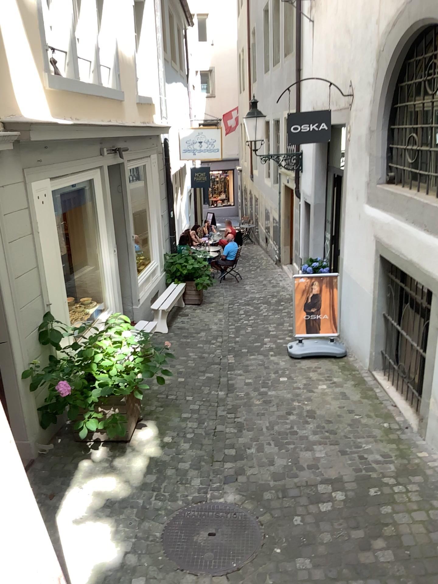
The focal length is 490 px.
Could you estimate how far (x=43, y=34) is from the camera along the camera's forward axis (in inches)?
179

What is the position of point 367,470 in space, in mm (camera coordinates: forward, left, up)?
(4004, -1213, -1479)

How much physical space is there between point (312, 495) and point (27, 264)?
3001 mm

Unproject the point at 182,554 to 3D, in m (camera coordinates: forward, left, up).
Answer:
(3.31, 0.25, -1.80)

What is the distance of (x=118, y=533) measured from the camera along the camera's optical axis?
137 inches

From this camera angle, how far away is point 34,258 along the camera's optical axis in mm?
4297

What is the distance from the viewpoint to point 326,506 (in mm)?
3627

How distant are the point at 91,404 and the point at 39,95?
288 cm

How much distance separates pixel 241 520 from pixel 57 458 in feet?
5.73

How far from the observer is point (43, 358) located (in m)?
4.46

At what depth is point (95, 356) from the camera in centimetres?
438

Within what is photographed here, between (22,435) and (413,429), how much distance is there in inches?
137

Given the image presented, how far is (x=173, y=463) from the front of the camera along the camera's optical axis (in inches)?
169

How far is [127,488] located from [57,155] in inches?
125

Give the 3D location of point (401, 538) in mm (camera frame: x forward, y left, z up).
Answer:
(3230, -1206, -1648)

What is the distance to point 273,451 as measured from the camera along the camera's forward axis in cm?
442

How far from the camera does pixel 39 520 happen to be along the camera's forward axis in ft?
7.76
